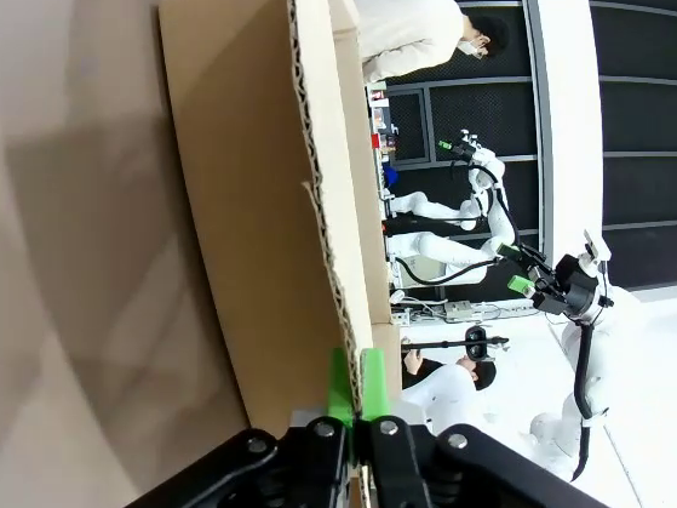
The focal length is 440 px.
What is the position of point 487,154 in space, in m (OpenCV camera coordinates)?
(0.774, -0.520, 2.166)

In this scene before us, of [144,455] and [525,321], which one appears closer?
[144,455]

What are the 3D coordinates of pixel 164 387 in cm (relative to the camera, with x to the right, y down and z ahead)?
(-8.8, 6.7, 20.3)

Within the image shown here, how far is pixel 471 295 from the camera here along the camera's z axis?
215.22 inches

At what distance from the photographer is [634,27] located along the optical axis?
357.4 centimetres

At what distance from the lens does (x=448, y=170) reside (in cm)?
491.9

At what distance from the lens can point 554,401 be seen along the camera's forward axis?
378.0cm

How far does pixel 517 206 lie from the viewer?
15.744 feet

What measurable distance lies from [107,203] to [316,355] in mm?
138

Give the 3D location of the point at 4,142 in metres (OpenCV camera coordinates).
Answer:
(-0.114, -0.038, 0.116)

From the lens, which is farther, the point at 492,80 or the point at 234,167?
the point at 492,80

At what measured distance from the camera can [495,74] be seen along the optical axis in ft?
13.955

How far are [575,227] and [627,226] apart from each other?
0.729 m

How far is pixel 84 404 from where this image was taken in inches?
5.72

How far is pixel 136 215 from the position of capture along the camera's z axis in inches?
7.66

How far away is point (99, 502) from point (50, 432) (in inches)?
1.59

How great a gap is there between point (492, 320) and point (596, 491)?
2.846 metres

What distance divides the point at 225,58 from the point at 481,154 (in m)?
2.153

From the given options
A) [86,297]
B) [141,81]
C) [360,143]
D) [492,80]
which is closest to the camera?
[86,297]

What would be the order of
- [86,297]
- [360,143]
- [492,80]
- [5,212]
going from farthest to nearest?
[492,80]
[360,143]
[86,297]
[5,212]

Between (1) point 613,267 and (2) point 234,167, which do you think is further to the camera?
(1) point 613,267

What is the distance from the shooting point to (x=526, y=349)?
15.212 ft

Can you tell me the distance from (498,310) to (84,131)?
223.62 inches
